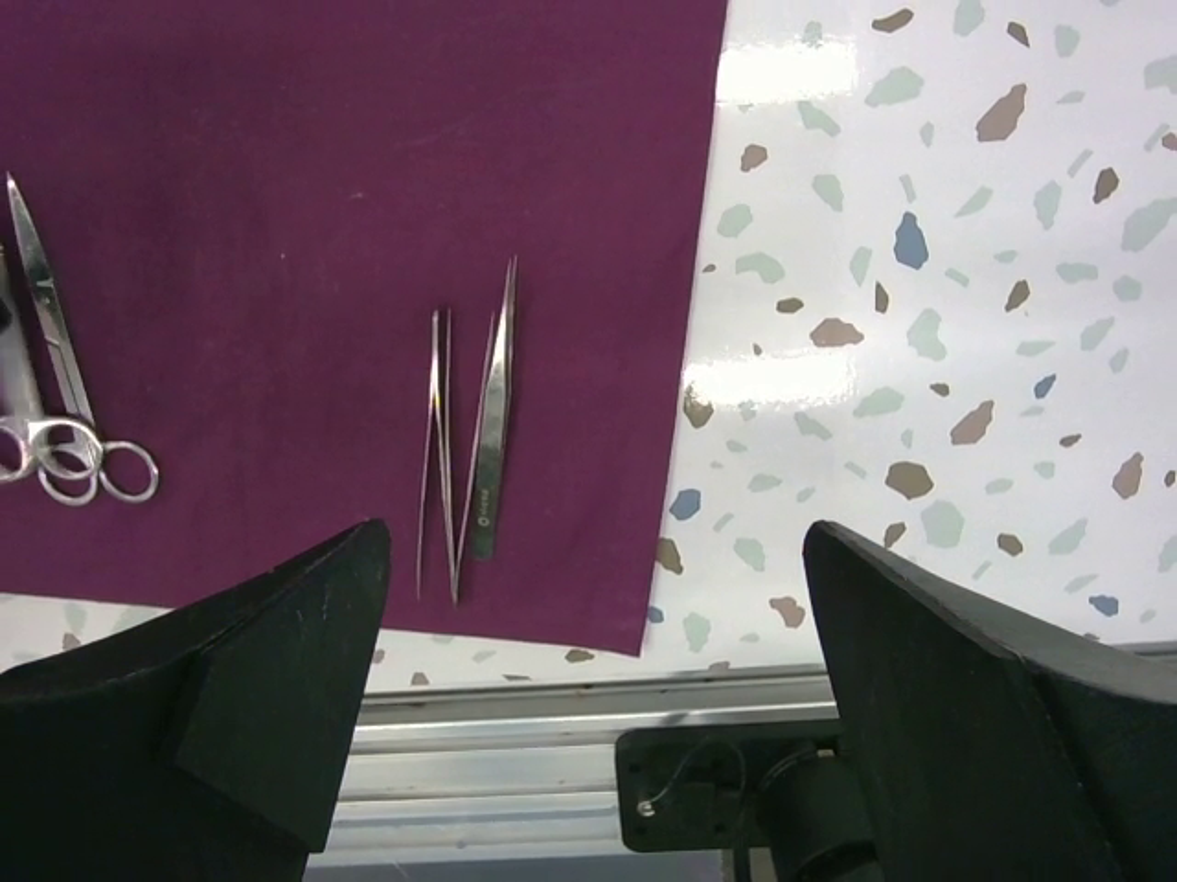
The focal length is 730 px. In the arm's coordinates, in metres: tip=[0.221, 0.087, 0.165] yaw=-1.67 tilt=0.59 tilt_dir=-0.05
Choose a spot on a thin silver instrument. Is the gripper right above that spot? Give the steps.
Thin silver instrument: at (43, 289)
Spot straight below the gripper: (612, 390)
Error right in the image ≈ -0.227 m
Error up in the image ≈ 0.042 m
Image right, in the arm's axes = (cos(yaw), sin(yaw)) = (cos(-1.67), sin(-1.67)) = (-0.099, -0.995)
Image up, in the arm's axes = (-sin(yaw), cos(yaw)) = (0.995, -0.099)
Move = error right × image right + error up × image up = -0.227 × (-0.099, -0.995) + 0.042 × (0.995, -0.099) = (0.064, 0.222) m
Goal = tip + move = (0.221, 0.087) + (0.064, 0.222) = (0.285, 0.309) m
Length of the move = √(0.064² + 0.222²) = 0.231 m
Lined up (within 0.02 m)? 0.231 ≥ 0.02, so no
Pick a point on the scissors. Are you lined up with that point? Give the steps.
Scissors: at (87, 449)
Spot straight below the gripper: (612, 390)
Error right in the image ≈ -0.226 m
Error up in the image ≈ -0.027 m
Image right, in the arm's axes = (cos(yaw), sin(yaw)) = (cos(-1.67), sin(-1.67)) = (-0.099, -0.995)
Image up, in the arm's axes = (-sin(yaw), cos(yaw)) = (0.995, -0.099)
Move = error right × image right + error up × image up = -0.226 × (-0.099, -0.995) + (-0.027) × (0.995, -0.099) = (-0.004, 0.228) m
Goal = tip + move = (0.221, 0.087) + (-0.004, 0.228) = (0.217, 0.315) m
Length of the move = √((-0.004)² + 0.228²) = 0.228 m
Lined up (within 0.02 m)? 0.228 ≥ 0.02, so no
